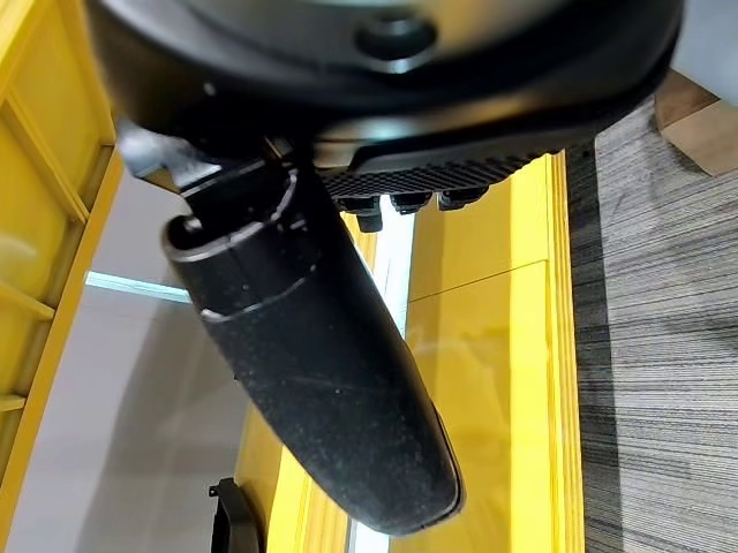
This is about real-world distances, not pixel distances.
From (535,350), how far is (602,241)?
1.016 feet

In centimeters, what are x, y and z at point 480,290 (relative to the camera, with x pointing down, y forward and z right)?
(0.9, 72.8, 23.6)

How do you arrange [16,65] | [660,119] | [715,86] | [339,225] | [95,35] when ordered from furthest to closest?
[660,119] > [715,86] > [16,65] > [339,225] > [95,35]

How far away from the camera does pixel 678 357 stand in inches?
22.05

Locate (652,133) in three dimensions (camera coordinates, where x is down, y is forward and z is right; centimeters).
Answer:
(-29.4, 66.5, 54.5)

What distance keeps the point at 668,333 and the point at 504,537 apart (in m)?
0.43

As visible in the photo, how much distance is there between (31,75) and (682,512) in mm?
1026

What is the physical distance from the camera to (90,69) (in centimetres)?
48.5

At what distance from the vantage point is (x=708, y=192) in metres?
0.57

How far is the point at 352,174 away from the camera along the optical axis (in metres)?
0.07

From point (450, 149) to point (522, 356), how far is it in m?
0.61

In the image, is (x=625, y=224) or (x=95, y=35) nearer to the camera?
(x=95, y=35)

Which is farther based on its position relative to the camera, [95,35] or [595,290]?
[595,290]

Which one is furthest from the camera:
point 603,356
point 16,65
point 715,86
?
point 603,356

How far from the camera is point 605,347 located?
661 mm

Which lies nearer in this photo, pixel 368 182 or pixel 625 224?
pixel 368 182

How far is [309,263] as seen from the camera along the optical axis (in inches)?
2.50

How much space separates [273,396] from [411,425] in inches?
1.32

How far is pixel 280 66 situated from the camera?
46 mm

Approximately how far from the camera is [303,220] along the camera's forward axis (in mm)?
61

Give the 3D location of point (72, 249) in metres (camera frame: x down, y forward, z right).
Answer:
(-0.062, 0.583, -0.495)

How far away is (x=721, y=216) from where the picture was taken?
1.794 feet

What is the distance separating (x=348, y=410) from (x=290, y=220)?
42 mm
